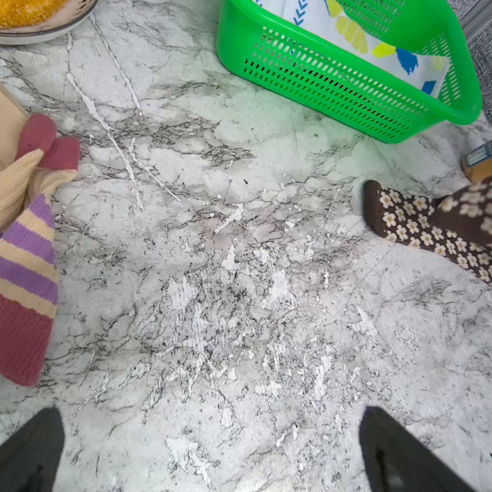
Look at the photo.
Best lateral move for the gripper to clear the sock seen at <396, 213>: left.
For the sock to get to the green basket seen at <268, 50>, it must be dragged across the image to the left.
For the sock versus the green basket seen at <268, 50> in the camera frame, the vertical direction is down.
